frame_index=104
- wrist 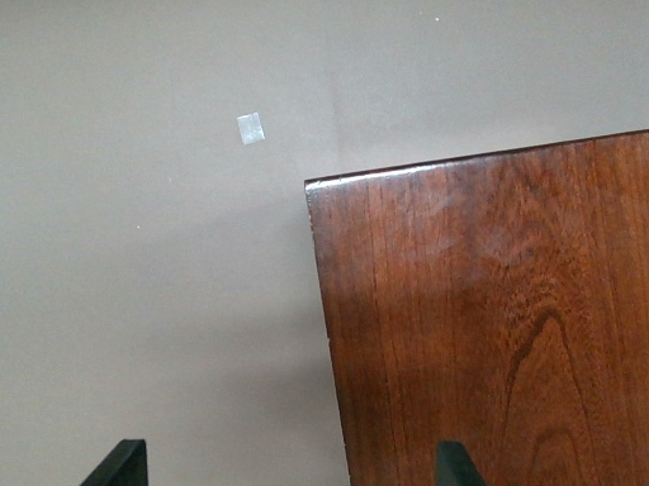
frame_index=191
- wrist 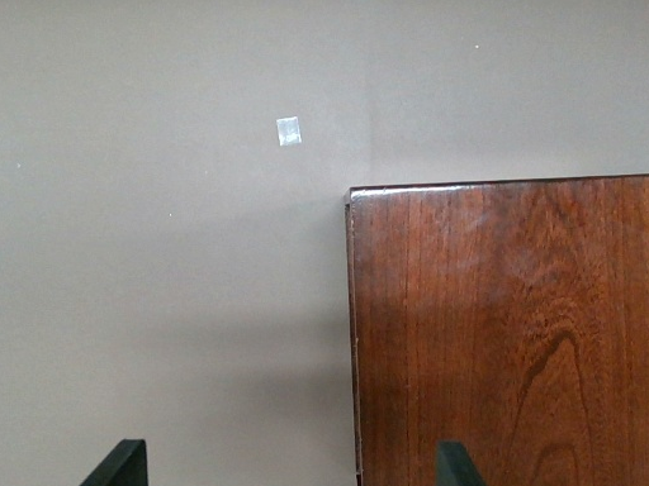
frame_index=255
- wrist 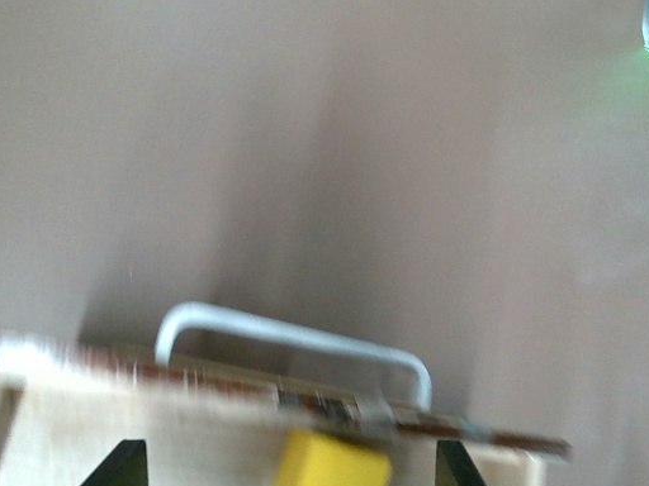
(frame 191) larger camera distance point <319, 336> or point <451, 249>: Point <319, 336>.
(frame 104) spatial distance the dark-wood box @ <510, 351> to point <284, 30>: 39.5 cm.
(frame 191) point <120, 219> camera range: 56.9 cm.
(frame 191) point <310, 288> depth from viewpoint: 57.2 cm.
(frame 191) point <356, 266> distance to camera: 36.0 cm.
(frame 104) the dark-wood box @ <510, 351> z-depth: 34.3 cm.
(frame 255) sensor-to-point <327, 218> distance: 46.3 cm.
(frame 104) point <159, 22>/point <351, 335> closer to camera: Point <351, 335>.
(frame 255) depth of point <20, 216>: 38.1 cm.
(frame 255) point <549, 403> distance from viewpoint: 50.7 cm.
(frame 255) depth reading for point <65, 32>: 41.6 cm.
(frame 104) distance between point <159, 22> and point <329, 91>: 19.5 cm.
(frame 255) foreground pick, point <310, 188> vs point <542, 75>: Point <310, 188>.
